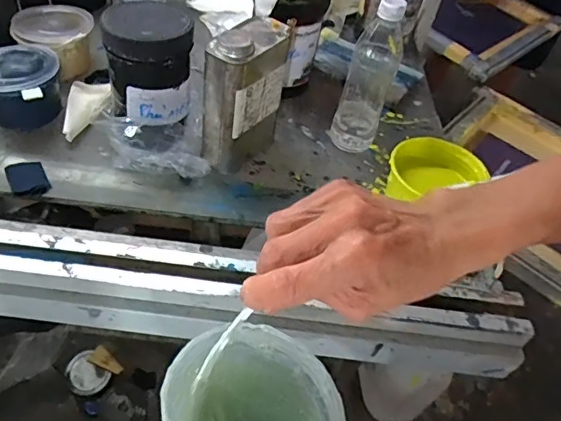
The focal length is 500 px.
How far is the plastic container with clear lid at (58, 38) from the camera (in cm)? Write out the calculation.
Endpoints: (9, 28), (94, 28)
Physical span ≈ 12.8 cm
Span in pixels = 94 - 9 = 85 px
Depth = focal length * physical span / span in pixels = 500 * 12.8 / 85 = 75.3 cm
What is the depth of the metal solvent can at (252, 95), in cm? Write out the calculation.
Endpoints: (253, 18), (225, 173)
Physical span ≈ 19.8 cm
Span in pixels = sqrt((253 - 225)^2 + (173 - 18)^2) = 158 px
Depth = focal length * physical span / span in pixels = 500 * 19.8 / 158 = 62.7 cm
